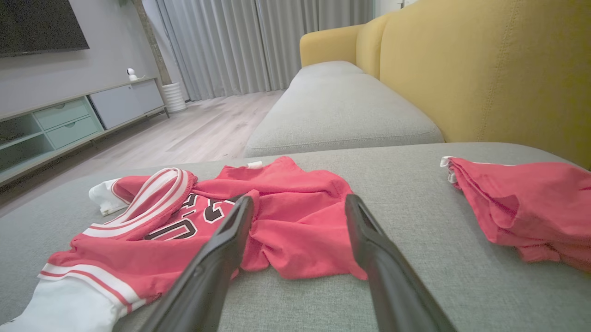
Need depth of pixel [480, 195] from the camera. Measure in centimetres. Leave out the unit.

21.2

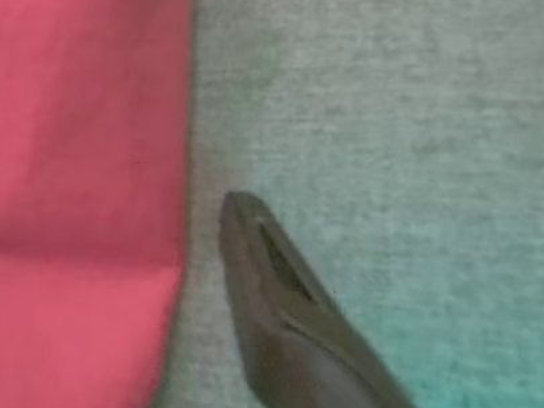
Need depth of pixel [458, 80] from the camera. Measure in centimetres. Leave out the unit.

10.5

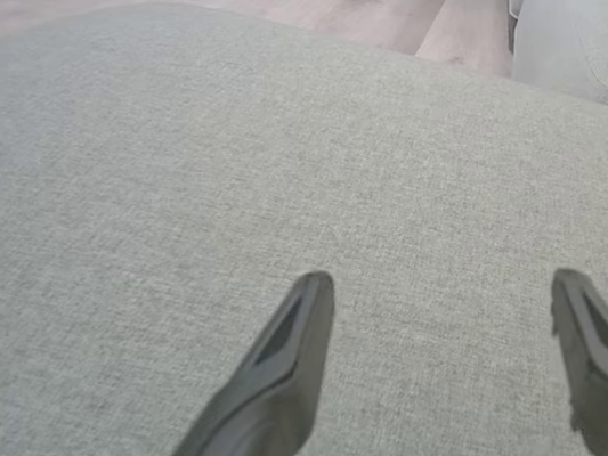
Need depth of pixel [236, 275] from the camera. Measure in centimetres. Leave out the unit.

20.9

